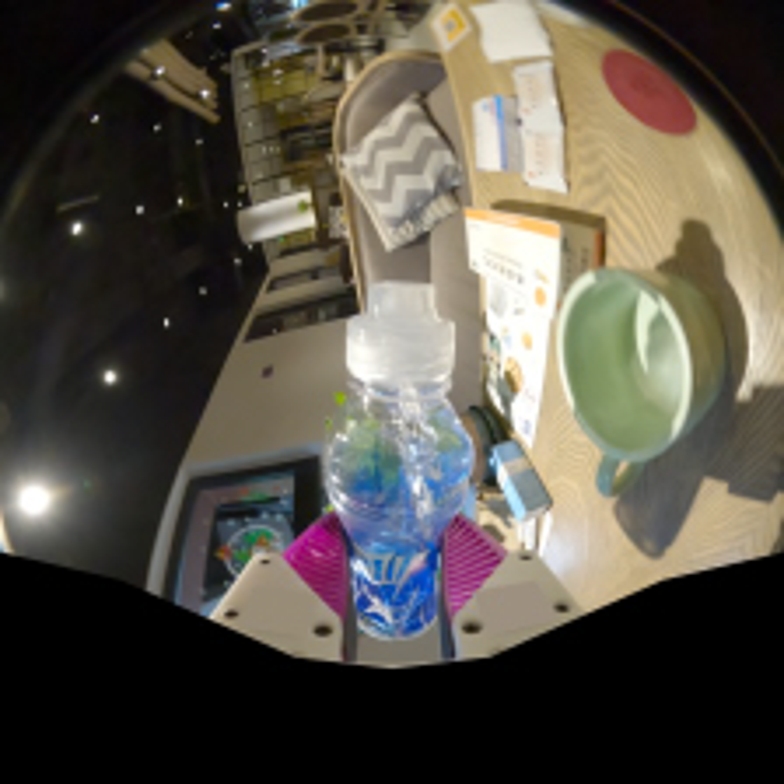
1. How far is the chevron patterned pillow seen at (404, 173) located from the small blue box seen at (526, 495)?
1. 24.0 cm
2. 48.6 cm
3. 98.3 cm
3. 98.3 cm
